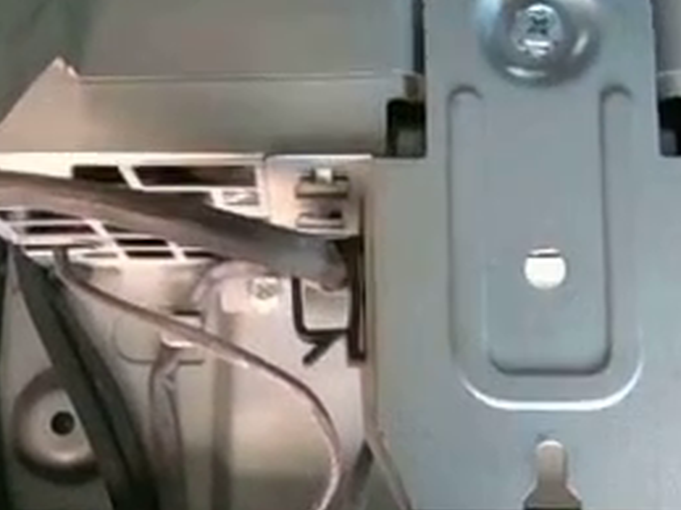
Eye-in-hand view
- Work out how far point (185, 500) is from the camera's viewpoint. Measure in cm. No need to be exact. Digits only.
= 24
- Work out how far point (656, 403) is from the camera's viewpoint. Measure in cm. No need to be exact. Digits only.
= 15
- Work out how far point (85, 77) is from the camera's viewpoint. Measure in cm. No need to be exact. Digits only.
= 16
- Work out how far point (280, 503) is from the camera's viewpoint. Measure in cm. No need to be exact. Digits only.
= 24
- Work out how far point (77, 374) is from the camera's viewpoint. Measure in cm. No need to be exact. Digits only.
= 24
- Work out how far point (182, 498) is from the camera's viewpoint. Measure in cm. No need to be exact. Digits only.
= 24
